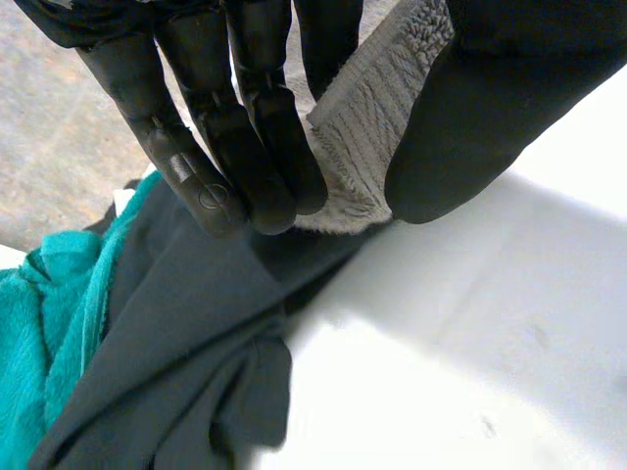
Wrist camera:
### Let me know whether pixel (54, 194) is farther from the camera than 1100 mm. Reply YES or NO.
NO

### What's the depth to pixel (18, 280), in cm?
27.2 cm

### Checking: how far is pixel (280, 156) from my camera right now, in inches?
5.2 in

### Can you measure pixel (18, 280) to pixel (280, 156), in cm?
25.1 cm

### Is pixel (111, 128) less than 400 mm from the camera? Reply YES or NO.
NO

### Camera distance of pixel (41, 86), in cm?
49.4 cm

